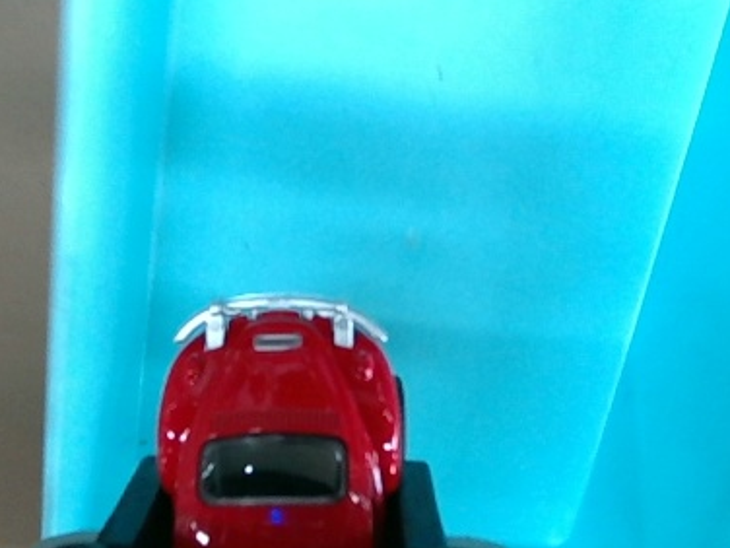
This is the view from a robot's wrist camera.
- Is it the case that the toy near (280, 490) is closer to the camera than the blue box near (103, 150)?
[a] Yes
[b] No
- a
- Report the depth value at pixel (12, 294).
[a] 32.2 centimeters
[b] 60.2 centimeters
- a
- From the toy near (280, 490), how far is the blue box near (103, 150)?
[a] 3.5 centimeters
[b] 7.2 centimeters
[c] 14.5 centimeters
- c
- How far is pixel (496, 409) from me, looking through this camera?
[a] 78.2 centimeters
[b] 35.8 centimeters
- b
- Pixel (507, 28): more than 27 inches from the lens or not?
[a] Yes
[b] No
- b
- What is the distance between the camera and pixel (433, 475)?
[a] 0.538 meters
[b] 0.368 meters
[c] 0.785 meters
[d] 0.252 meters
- b
